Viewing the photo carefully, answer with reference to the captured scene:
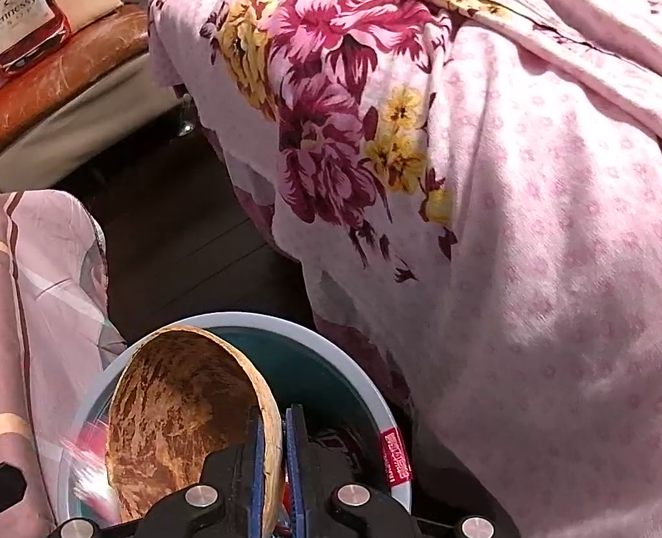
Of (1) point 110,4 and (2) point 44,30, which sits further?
(1) point 110,4

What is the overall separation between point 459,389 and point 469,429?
0.022 m

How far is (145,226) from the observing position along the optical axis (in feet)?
3.360

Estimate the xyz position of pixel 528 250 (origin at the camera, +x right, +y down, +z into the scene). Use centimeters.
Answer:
(7.5, -0.9, 13.9)

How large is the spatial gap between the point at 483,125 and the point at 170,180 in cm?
112.0

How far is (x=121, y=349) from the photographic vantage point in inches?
17.94

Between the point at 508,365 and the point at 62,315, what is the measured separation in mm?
430

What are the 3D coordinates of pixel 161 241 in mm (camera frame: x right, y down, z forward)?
(-438, -79, 978)

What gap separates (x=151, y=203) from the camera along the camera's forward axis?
1069 mm

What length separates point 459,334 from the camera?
7.56 inches

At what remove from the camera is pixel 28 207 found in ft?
1.321

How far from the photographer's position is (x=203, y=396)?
0.512ft

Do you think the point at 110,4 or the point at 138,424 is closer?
the point at 138,424

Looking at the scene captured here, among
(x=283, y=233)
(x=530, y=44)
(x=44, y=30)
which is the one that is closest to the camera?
(x=530, y=44)

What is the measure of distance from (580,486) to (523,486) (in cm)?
3.8

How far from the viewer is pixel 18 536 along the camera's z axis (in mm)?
136

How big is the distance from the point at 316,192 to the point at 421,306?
0.386 feet

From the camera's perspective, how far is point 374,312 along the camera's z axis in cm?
30.5

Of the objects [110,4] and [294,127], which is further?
[110,4]

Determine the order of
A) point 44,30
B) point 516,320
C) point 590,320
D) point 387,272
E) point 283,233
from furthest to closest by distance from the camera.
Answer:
point 44,30
point 283,233
point 387,272
point 516,320
point 590,320

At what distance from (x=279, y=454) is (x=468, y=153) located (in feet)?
0.454

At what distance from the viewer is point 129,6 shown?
108.3 cm

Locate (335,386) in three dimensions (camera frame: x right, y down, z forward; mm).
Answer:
(4, 73, 243)
